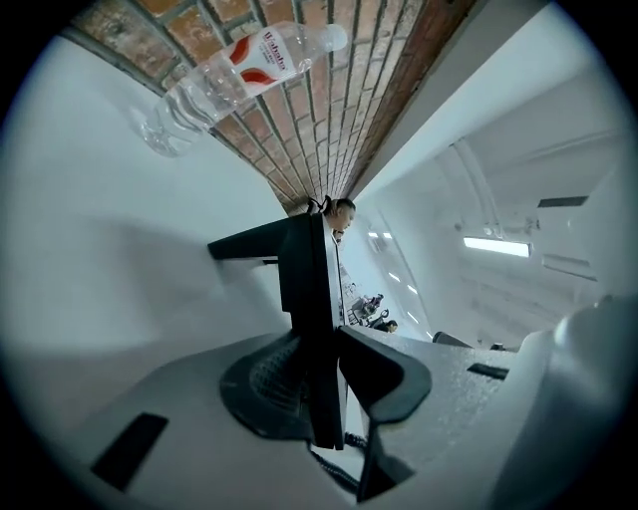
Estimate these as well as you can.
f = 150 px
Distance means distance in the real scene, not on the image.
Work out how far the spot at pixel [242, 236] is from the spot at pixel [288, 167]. ~606 mm
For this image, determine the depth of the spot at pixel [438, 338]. ~162 mm
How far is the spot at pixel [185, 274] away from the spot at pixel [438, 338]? ~290 mm
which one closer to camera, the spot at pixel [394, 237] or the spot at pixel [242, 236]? the spot at pixel [242, 236]
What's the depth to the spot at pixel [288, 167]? ~589 mm
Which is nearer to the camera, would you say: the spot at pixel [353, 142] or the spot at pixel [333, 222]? the spot at pixel [353, 142]
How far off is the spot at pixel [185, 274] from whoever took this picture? ~89 mm
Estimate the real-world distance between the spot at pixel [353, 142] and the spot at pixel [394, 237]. ~2917 mm
